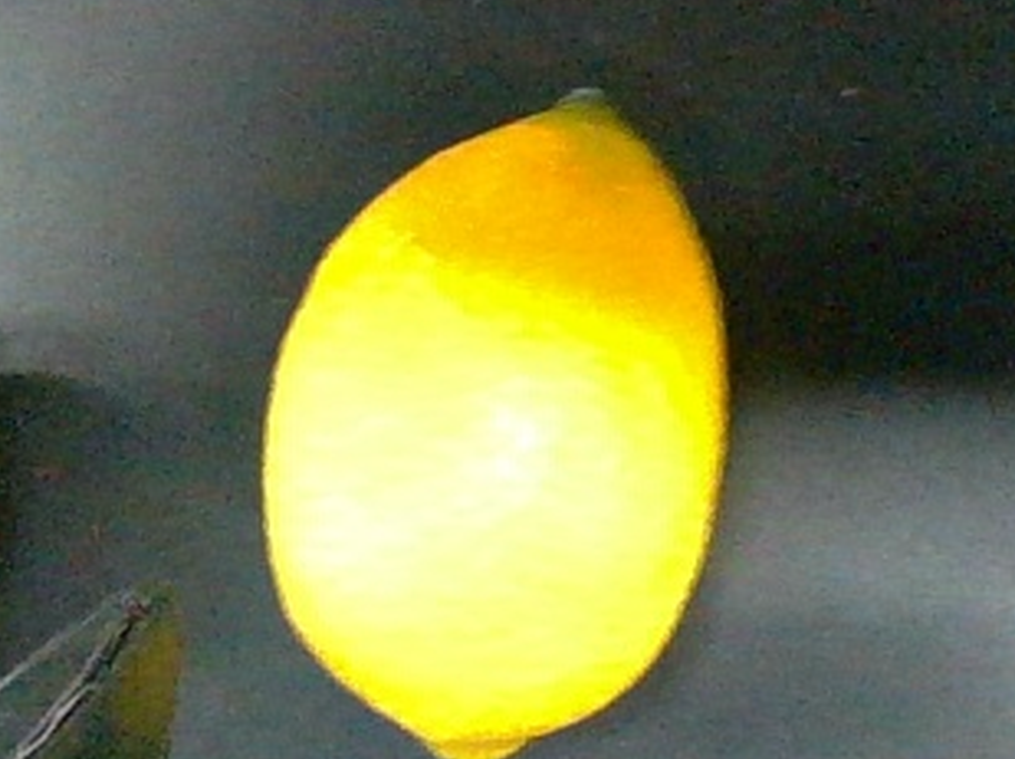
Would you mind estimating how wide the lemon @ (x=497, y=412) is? It's about 65 millimeters across.
